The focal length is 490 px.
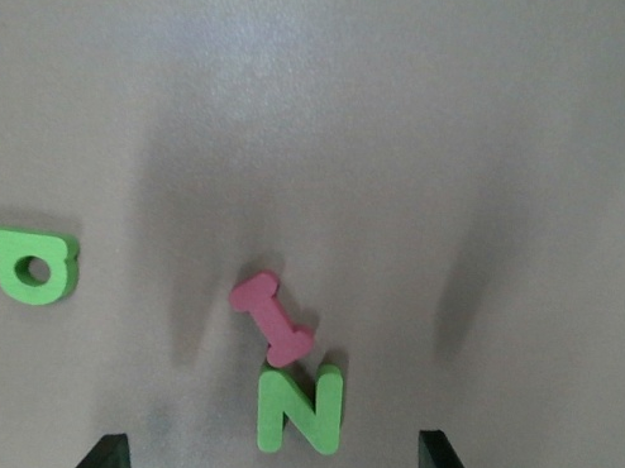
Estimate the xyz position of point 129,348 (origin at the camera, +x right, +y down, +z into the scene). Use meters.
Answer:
(-0.065, 0.041, 0.171)

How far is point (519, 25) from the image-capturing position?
158 mm

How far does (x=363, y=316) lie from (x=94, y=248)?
0.095 metres

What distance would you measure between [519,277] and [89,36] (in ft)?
0.533

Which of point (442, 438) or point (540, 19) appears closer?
point (442, 438)

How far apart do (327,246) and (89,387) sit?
0.100 m

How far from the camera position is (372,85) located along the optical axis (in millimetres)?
160

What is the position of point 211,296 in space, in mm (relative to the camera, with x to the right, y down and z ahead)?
(-35, 22, 168)

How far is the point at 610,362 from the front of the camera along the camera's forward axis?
6.92 inches

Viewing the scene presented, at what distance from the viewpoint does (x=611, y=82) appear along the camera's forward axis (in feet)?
0.530

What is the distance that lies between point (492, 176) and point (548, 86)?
0.109 ft

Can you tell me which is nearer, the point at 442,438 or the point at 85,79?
the point at 442,438

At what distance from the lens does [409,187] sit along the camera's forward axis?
165 mm

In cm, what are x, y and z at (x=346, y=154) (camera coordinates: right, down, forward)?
(1.1, -2.6, 16.3)

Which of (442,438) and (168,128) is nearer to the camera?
(442,438)

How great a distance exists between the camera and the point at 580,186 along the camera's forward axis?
166mm

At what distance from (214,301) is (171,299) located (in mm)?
15

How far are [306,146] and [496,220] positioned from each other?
0.226ft

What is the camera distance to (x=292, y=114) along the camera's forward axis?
16.0 cm

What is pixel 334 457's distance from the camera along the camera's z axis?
0.586ft

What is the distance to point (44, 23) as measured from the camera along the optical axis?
154 millimetres
